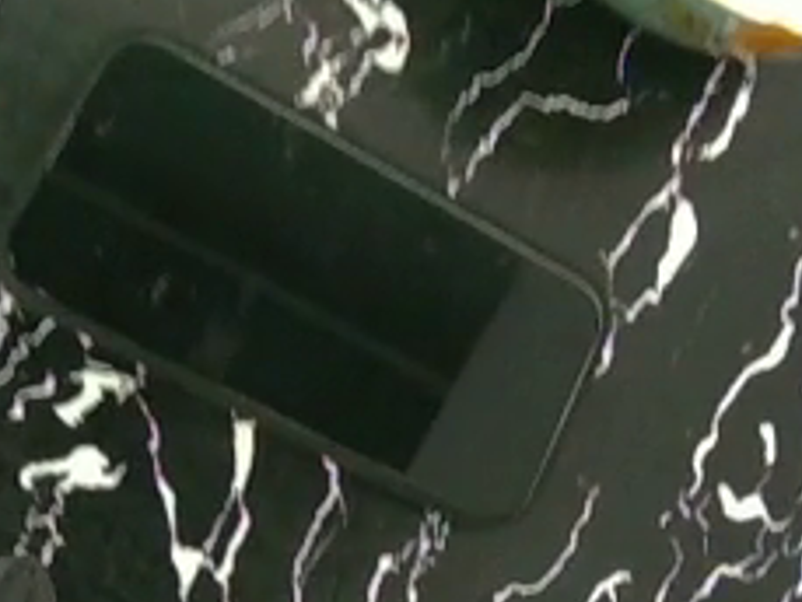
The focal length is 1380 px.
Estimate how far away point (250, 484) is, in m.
0.347
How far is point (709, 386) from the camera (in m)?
0.397
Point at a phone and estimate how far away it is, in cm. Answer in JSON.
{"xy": [204, 229], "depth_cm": 33.5}
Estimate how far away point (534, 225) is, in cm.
38.0
